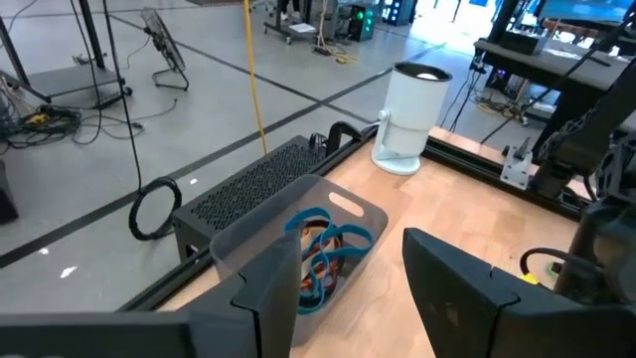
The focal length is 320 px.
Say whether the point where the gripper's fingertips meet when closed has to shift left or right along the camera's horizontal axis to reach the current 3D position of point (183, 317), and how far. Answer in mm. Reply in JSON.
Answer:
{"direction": "left", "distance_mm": 25}

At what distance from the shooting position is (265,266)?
3.01 inches

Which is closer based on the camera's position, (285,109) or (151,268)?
(151,268)

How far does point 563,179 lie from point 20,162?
2397mm

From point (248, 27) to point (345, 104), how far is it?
6.381ft

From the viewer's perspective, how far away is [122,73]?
2.823 meters

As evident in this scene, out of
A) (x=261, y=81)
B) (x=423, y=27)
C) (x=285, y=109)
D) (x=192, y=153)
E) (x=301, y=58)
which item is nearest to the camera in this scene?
(x=192, y=153)

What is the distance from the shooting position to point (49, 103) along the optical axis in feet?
6.982

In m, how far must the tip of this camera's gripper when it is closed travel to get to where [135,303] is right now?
0.330

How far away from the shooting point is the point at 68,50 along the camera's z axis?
296.9cm

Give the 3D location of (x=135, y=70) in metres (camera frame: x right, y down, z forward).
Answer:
(-1.686, -1.022, 2.908)

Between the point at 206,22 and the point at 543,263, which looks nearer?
the point at 543,263

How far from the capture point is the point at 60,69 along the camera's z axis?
2.654 meters

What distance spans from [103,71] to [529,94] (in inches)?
160.47

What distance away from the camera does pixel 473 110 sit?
3.387m

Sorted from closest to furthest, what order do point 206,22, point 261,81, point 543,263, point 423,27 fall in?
point 543,263 < point 261,81 < point 206,22 < point 423,27

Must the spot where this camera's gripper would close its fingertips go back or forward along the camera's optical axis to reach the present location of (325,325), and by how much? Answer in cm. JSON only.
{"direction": "forward", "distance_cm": 26.2}

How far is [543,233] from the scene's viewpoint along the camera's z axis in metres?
0.562

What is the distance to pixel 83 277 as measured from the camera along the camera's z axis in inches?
50.05

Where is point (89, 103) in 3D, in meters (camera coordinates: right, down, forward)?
(-1.662, -0.564, 2.294)

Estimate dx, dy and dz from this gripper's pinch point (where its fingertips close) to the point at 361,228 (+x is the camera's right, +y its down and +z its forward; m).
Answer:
(0.046, 0.044, 0.335)

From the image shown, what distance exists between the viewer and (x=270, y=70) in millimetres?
3422

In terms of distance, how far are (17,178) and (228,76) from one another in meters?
1.915

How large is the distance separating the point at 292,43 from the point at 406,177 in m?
4.137

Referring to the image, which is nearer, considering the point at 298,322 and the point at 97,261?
the point at 298,322

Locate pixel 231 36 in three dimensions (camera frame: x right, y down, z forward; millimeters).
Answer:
(-1160, -1890, 4146)

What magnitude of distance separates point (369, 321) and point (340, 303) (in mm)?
40
